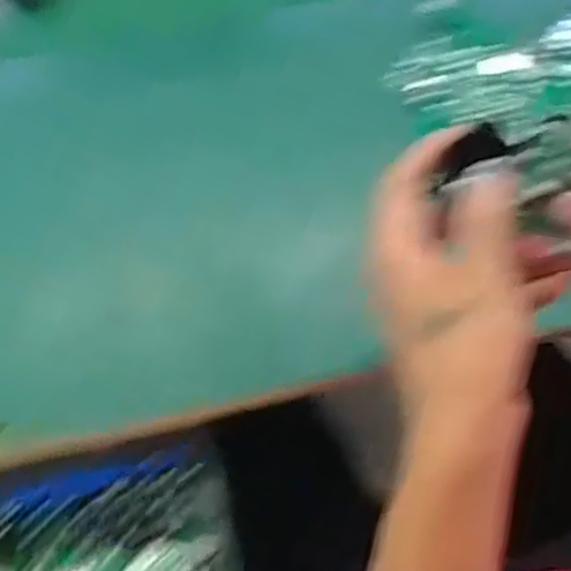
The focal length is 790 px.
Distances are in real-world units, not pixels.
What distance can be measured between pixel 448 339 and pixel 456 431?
0.122ft

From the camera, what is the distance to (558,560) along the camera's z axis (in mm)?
641

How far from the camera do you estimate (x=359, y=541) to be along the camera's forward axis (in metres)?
0.682

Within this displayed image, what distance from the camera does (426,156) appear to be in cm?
38.4

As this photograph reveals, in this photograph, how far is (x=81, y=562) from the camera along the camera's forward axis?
1.733 ft

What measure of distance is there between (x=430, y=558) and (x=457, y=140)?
0.631 feet

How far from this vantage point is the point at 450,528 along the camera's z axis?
0.320m

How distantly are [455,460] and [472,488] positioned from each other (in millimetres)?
13

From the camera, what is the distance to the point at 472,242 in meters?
0.374

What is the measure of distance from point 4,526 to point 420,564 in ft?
1.058

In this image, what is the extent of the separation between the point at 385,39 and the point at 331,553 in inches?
16.84

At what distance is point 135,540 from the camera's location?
536mm

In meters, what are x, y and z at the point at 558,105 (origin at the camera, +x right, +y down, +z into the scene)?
(0.189, -0.125, 0.562)

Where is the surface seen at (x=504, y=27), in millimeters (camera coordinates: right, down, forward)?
(165, -196, 608)

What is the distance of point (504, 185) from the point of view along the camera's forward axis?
370 mm

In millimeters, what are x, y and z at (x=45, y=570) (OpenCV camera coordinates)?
(-159, 188, 520)

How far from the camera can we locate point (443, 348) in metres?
0.332

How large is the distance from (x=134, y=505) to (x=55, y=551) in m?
0.059
